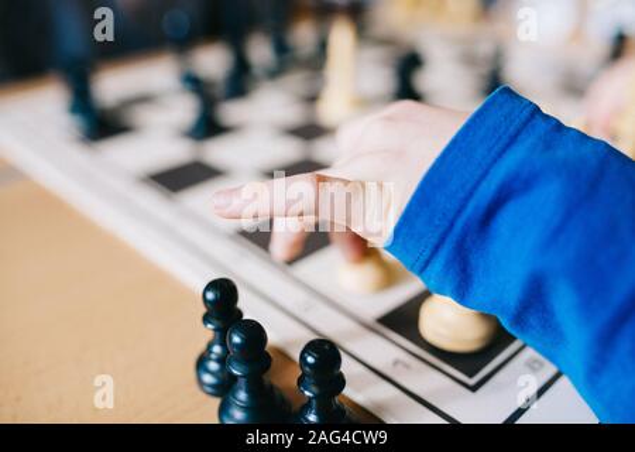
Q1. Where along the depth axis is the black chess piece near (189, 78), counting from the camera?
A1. About 64.9cm.

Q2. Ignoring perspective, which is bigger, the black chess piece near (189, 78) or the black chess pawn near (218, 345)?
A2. Looks like the black chess piece.

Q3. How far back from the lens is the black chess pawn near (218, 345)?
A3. The camera is 41.6cm from the black chess pawn near (218, 345).

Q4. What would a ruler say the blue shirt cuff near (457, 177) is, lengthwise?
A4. I'd guess 7.6cm.

